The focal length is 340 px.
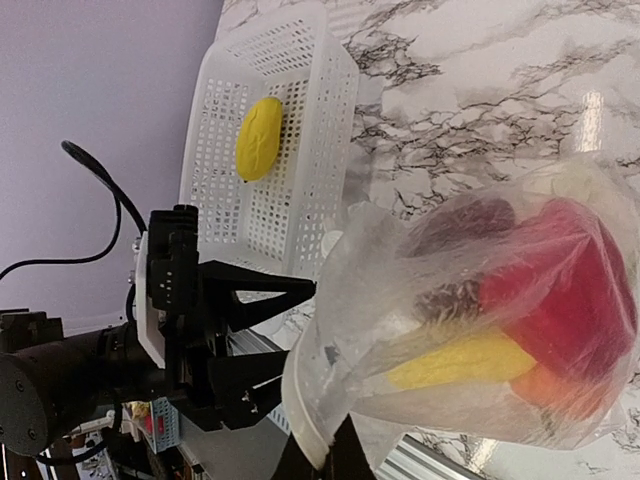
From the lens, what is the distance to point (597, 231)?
18.9 centimetres

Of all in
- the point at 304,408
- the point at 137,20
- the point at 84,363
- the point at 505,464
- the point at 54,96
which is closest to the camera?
the point at 304,408

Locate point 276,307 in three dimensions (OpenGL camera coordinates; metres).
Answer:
(-0.027, -0.053, -0.258)

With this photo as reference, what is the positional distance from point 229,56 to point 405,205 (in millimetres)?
328

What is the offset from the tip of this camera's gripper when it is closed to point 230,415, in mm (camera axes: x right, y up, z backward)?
(-51, -58, -97)

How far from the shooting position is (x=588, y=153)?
0.211 m

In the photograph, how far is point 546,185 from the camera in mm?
229

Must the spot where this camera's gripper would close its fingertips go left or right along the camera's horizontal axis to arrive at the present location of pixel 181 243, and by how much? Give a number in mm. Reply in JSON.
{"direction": "left", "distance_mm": 61}

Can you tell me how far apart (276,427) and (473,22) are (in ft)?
1.997

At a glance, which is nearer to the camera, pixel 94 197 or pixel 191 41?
pixel 94 197

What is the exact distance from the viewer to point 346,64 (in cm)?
34.2

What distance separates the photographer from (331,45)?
11.76 inches

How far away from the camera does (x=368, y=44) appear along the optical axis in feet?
1.211

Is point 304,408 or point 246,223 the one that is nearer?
point 304,408

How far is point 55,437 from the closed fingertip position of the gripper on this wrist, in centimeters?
14.6

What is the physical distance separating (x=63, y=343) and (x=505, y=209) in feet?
1.095

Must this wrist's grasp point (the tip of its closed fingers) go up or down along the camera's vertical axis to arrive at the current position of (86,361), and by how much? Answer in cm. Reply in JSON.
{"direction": "down", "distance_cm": 2.7}

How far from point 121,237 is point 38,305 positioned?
25.9cm

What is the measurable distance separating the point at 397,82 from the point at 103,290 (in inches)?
29.10

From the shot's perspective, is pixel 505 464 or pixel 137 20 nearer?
pixel 505 464

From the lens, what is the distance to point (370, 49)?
368 mm

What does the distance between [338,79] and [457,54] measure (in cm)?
12.6

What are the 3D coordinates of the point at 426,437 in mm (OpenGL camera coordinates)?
(123, -214, -314)

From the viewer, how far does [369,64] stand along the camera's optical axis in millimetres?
369

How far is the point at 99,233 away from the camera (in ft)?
2.194

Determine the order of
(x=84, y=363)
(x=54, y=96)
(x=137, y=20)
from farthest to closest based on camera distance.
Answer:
(x=137, y=20)
(x=54, y=96)
(x=84, y=363)

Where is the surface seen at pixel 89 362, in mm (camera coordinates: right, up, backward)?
(-142, -80, -180)
